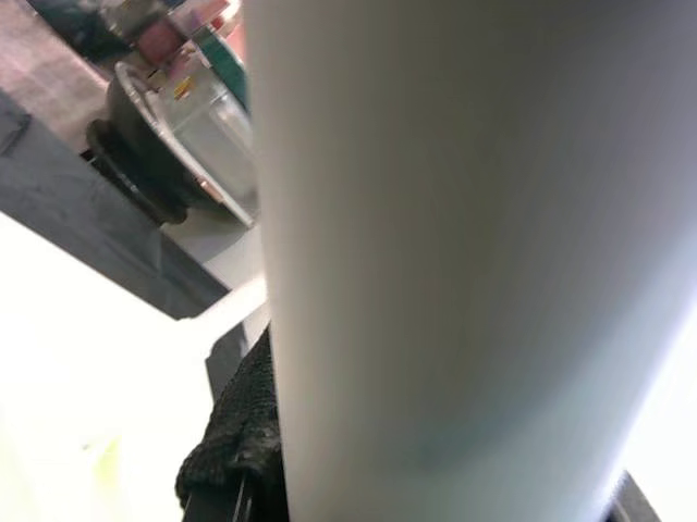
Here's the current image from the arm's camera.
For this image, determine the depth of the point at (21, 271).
34.9 cm.
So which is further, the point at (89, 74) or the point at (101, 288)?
The point at (89, 74).
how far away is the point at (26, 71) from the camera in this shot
94.1 cm.
